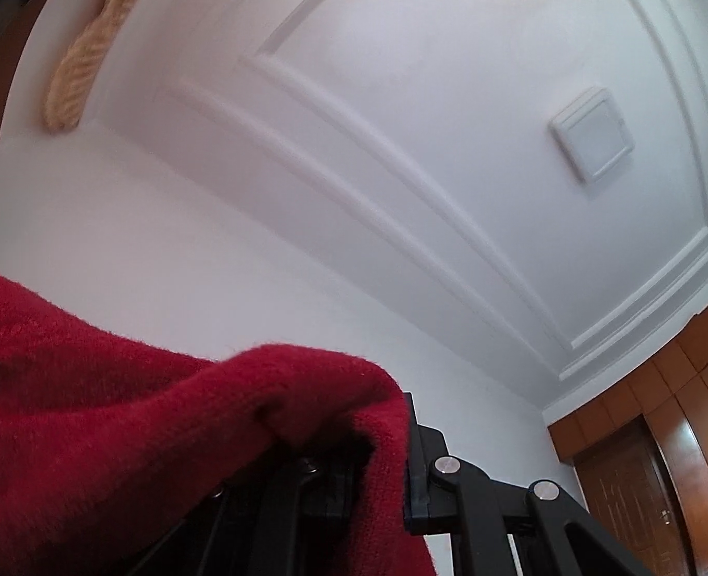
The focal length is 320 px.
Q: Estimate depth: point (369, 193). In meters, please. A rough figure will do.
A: about 1.68 meters
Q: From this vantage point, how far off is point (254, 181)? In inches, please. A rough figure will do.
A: about 64 inches
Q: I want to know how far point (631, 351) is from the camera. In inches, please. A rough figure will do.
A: about 91 inches
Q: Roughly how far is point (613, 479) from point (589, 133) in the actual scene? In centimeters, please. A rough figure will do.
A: about 326 centimeters
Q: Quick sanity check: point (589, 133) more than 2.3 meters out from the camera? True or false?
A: false
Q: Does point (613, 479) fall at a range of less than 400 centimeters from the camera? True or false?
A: true
